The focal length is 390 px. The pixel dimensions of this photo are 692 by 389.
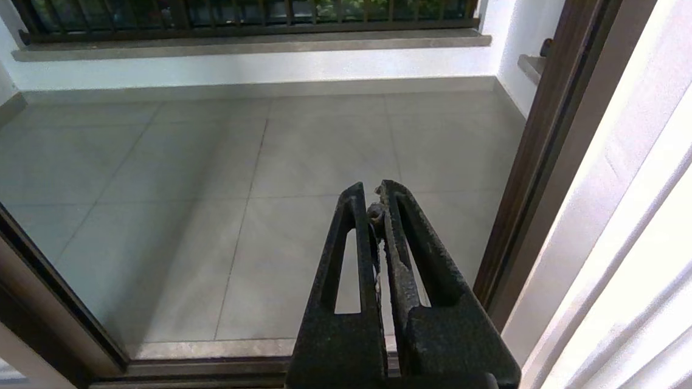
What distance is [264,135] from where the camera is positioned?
1.62 m

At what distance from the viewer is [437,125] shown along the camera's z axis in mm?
1663

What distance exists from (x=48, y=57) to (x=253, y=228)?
4.862ft

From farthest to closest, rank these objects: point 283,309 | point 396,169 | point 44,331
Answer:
point 396,169
point 283,309
point 44,331

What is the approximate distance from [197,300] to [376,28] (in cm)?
154.9

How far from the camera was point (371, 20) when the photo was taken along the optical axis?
6.487 ft

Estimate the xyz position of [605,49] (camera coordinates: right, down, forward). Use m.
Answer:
(0.297, -0.166, 0.448)

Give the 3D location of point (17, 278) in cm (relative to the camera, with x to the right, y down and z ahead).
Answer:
(-58.3, 14.8, 67.8)

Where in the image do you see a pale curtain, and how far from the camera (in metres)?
(652,257), 0.428 metres

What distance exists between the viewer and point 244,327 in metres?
1.01

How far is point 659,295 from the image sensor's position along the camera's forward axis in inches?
16.74

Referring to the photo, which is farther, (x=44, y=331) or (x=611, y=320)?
(x=44, y=331)

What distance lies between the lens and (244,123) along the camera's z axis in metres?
1.68

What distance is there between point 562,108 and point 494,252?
0.29 m

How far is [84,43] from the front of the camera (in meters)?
1.90

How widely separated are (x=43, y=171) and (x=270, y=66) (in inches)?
40.91

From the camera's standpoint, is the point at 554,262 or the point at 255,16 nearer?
the point at 554,262

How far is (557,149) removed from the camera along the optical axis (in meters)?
0.54
